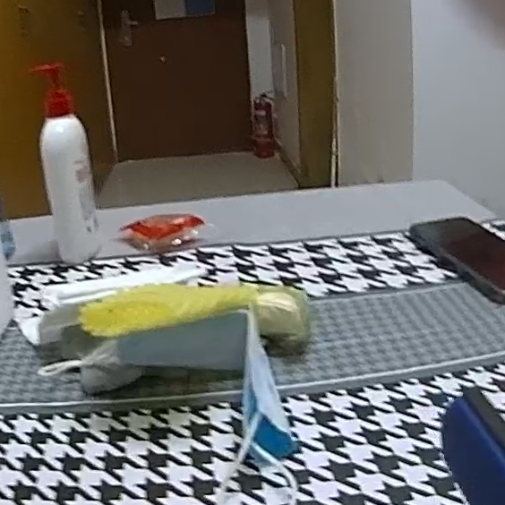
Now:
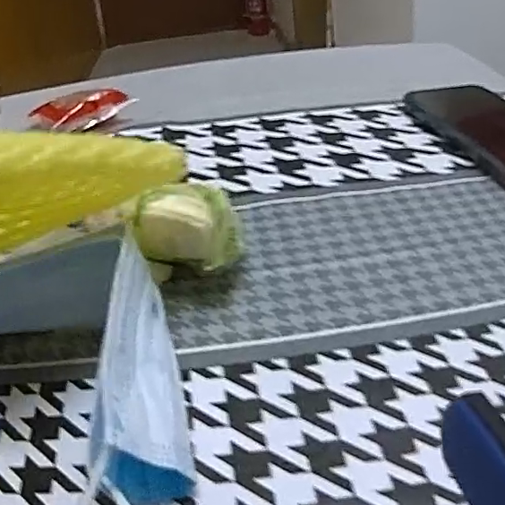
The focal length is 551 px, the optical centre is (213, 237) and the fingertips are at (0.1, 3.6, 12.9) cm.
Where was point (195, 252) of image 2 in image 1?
[284, 328]
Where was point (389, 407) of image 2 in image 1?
[408, 412]
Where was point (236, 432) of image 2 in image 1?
[321, 427]
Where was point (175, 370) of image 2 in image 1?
[278, 397]
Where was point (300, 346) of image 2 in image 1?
[352, 383]
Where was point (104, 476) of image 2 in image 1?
[248, 451]
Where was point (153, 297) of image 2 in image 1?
[267, 351]
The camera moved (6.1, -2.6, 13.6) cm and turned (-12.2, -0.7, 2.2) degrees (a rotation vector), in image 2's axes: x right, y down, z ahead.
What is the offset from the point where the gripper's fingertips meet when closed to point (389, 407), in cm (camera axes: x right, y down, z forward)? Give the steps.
Match in image 1: (408, 412)
Lens distortion: too large to triangulate
Depth by eye ≈ 18.0 cm
Right of the camera ≈ 6.2 cm
Down from the camera ≈ 6.0 cm
Offset = (right, down, depth) - fingertips = (6.2, 6.0, 18.0) - (0.1, 3.6, 12.9) = (6.1, 2.4, 5.1) cm
If I closed now, would that point be between the fingertips? no
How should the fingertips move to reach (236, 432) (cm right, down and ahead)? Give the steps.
Match in image 1: (321, 427)
Lens distortion: large, but it has little effect on this depth
Corrected for the turn = (321, 427) rotated by (12.2, 0.7, -2.2) degrees = (327, 299)
Shift in y = 299 - 432 = -133 px
Pixels from centre = 299 - 237 = 62 px
Depth = (focal length · move down - pixels from centre · move ahead) / shift = (551 · (-2.6) - 62 · 13.6) / (-133) = (-1432.6 - 843.2) / (-133) = -2275.8 / (-133) = 17.1 cm
Right of the camera ≈ 0.8 cm
Down from the camera ≈ 6.4 cm
Offset = (right, down, depth) - fingertips = (0.8, 6.4, 17.1) - (0.1, 3.6, 12.9) = (0.7, 2.8, 4.2) cm
If I closed now, would that point be between the fingertips? no
